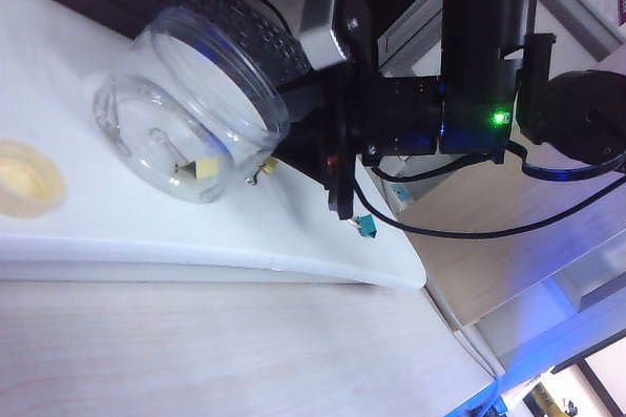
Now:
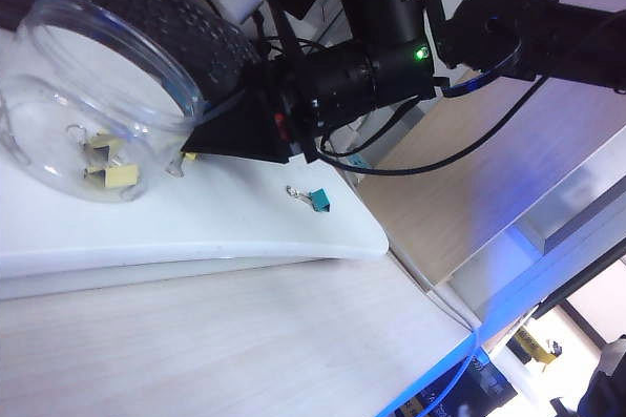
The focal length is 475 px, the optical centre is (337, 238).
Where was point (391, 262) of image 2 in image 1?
[423, 296]
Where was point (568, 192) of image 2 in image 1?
[612, 252]
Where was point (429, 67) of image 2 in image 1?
moved
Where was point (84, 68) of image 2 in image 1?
[192, 77]
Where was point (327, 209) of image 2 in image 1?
[373, 235]
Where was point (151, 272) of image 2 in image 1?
[209, 273]
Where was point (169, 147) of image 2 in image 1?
[251, 158]
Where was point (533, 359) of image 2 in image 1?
[546, 416]
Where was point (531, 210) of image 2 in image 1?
[571, 265]
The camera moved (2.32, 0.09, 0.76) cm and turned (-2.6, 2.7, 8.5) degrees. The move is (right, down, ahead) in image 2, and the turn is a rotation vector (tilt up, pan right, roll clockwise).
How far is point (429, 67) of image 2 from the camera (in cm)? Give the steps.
Match in image 1: it moved, so can't triangulate
Depth by eye ≈ 34.6 cm
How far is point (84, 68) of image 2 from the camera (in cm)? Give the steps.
Match in image 1: (192, 77)
Lens distortion: small
With the camera's turn undone = (192, 77) rotated by (2.6, -2.7, -8.5) degrees = (140, 76)
Disparity in x = 140 - 84 = 56 px
Pixels from centre = 140 - 337 = -197 px
Depth = (focal length · move right - pixels from centre · move ahead) / disparity = (475 · 2.32 - (-197) · 0.76) / 56 = (1102 - (-149.72)) / 56 = 1251.72 / 56 = 22.4 cm
